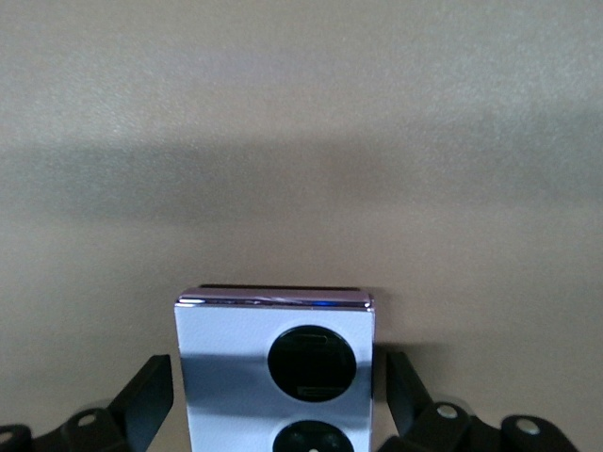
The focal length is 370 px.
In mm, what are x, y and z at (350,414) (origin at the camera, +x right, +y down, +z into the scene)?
(18, 70, 135)

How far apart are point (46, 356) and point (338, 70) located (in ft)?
0.57

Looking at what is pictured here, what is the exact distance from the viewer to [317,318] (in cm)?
12.8

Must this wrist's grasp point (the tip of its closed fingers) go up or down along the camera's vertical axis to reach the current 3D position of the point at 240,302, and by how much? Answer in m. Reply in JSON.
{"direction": "up", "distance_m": 0.032}

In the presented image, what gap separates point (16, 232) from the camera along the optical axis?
15.0cm

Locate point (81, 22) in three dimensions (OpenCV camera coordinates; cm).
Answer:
(-7.8, -7.2, 12.7)

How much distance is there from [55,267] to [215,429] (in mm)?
94

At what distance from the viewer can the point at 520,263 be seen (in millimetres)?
132

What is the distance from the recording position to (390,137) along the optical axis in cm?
12.6

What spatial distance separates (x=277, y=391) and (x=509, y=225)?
0.341 ft

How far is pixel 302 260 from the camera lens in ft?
0.46

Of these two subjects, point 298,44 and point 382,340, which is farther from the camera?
point 382,340

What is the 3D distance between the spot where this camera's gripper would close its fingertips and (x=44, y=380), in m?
0.11

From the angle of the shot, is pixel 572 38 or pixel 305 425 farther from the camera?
pixel 305 425

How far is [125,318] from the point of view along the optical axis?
154mm

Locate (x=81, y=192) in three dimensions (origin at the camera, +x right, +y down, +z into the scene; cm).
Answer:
(-8.7, -1.4, 14.2)

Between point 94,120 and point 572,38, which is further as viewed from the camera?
point 94,120

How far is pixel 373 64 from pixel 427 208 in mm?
53

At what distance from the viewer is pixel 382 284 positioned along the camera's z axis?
0.457 ft

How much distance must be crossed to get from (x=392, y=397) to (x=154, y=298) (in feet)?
0.34

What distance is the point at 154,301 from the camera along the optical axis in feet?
0.49

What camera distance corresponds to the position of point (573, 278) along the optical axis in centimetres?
13.1

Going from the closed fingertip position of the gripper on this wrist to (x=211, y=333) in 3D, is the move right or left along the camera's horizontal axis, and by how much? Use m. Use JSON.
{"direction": "left", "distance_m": 0.023}

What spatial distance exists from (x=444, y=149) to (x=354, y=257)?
0.163 feet

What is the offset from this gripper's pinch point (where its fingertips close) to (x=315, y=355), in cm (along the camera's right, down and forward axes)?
(1.5, -1.4, -3.3)
